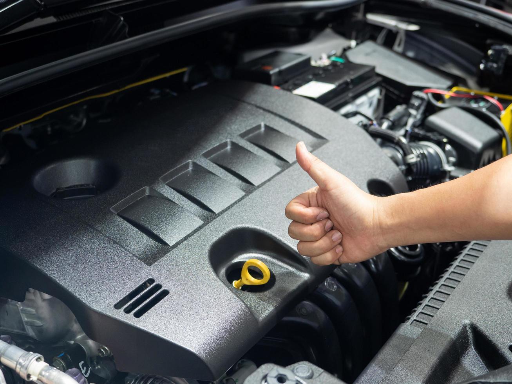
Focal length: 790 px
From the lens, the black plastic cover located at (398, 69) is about 1.56 m away.
